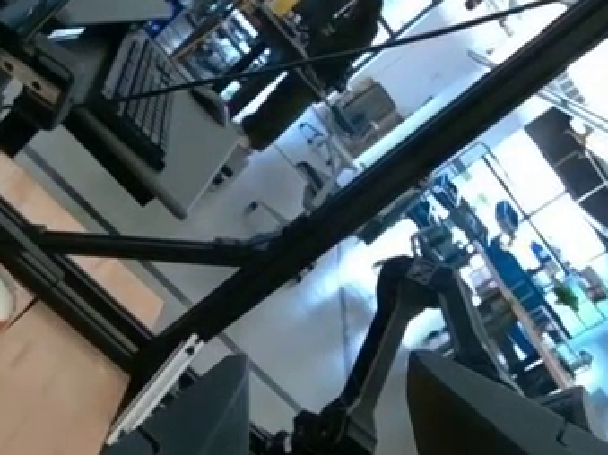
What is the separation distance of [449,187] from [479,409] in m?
4.886

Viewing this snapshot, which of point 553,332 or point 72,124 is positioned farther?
point 553,332

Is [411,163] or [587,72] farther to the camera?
[587,72]

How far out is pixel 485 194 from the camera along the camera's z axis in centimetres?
486.2

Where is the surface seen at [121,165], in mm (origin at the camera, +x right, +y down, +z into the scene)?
(-295, -99, 926)

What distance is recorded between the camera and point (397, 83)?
4.464 m

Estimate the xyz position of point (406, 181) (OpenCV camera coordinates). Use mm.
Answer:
(101, -44, 591)

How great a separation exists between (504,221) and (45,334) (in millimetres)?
4693

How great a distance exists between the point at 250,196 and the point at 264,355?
1.184 meters

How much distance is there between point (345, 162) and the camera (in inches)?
176.41

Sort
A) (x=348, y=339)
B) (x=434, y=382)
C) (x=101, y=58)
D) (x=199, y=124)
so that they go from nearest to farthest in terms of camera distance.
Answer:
(x=434, y=382)
(x=101, y=58)
(x=199, y=124)
(x=348, y=339)

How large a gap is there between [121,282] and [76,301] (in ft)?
0.429

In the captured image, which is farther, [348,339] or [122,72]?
[348,339]

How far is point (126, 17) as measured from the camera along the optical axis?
1.126m

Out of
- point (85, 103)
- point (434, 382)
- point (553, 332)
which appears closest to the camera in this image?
point (434, 382)

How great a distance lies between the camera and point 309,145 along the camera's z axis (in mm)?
4534

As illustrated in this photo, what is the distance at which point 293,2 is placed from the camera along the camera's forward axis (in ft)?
12.598

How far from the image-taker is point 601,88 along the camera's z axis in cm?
446.5

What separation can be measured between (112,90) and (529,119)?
438.3 centimetres

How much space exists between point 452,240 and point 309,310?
60.85 inches

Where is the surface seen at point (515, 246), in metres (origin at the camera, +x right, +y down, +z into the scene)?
(1.745, 0.164, 4.916)

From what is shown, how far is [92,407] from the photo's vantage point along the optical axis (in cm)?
61.3

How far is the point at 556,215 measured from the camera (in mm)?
4867
